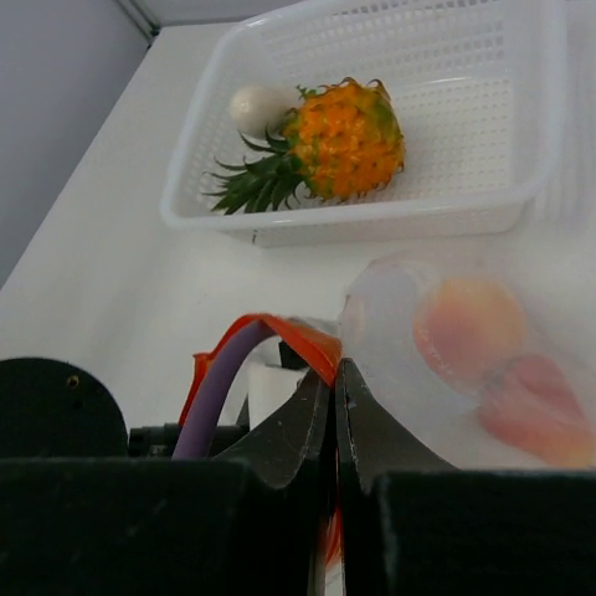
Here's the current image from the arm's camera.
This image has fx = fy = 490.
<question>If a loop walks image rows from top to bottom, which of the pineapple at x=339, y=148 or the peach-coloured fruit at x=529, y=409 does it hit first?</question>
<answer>the pineapple</answer>
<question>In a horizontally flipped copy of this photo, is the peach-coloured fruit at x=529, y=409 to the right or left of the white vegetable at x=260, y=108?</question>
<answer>left</answer>
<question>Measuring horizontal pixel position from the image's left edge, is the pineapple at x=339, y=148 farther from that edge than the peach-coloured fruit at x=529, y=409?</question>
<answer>no</answer>
